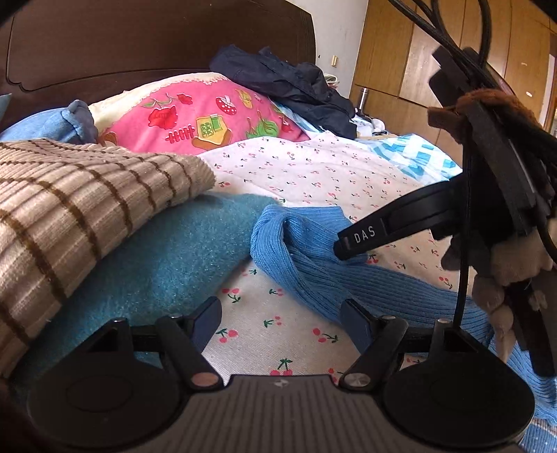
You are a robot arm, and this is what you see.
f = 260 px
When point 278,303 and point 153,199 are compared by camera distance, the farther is point 278,303.
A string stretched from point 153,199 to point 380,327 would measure 14.1 centimetres.
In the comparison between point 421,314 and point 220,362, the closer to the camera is point 220,362.
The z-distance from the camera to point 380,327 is 9.9 centimetres.
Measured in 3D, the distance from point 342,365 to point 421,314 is 8.6 centimetres.
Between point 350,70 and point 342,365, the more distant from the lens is point 350,70.
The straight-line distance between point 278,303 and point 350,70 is 229.8 centimetres.
